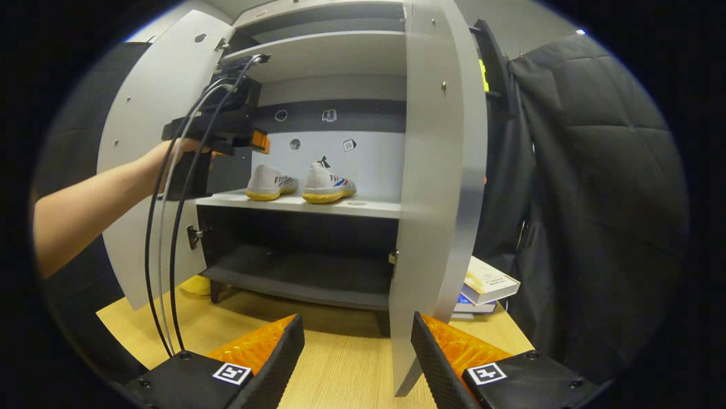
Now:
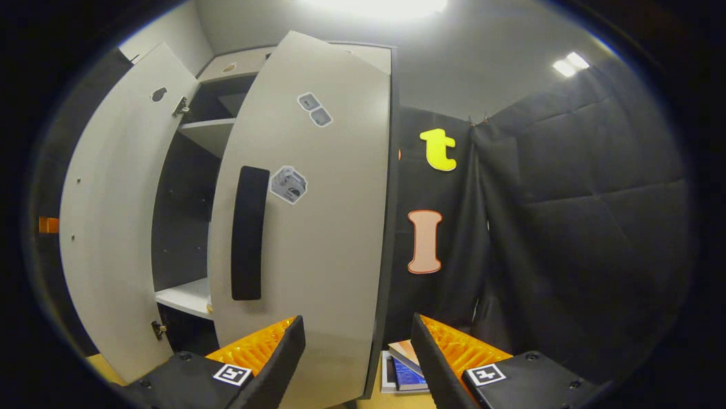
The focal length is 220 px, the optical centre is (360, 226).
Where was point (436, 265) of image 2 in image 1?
[484, 181]
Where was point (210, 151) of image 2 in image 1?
[251, 75]
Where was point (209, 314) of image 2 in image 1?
[250, 199]
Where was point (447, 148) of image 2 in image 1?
[485, 75]
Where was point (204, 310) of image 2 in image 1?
[245, 198]
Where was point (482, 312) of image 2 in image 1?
[527, 239]
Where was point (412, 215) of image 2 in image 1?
hidden
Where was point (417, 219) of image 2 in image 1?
hidden
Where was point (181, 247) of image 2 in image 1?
[226, 156]
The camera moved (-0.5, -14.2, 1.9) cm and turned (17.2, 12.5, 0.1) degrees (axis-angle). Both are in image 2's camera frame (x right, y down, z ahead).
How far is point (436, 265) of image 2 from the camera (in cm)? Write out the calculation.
Match in image 1: (484, 181)
Lens distortion: too large to triangulate
Depth by eye ≈ 89.8 cm
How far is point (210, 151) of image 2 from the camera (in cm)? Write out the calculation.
Match in image 1: (251, 75)
Lens distortion: too large to triangulate
Depth by eye ≈ 53.4 cm
